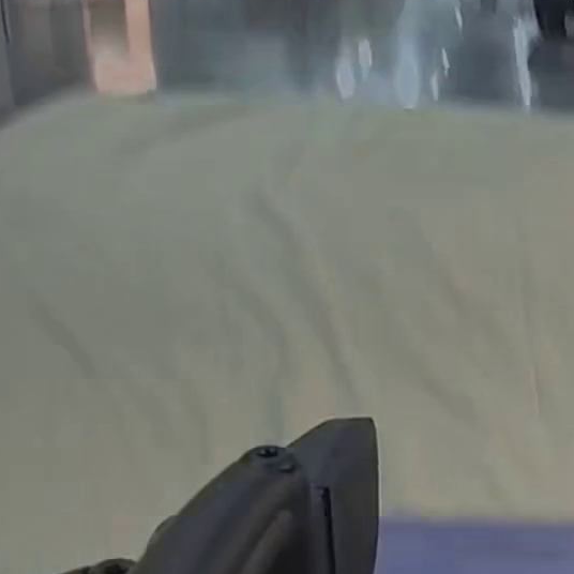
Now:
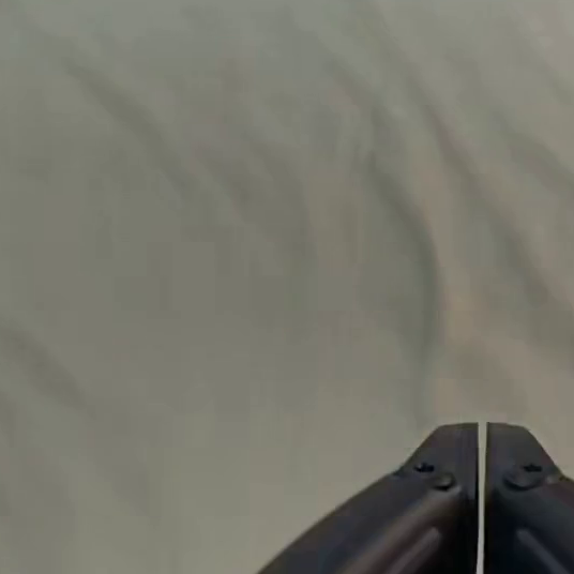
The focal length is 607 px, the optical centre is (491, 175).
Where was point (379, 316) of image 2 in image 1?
hidden
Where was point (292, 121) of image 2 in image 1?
[210, 356]
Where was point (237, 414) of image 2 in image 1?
out of view
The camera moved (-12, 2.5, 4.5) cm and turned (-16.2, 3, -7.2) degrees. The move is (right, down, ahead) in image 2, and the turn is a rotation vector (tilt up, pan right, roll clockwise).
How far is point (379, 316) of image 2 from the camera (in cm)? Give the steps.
Same point in image 1: hidden, so can't triangulate
Estimated depth: about 30.3 cm
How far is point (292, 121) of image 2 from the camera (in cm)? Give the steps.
Same point in image 1: (210, 356)
Lens distortion: too large to triangulate
Estimated depth: about 40.2 cm
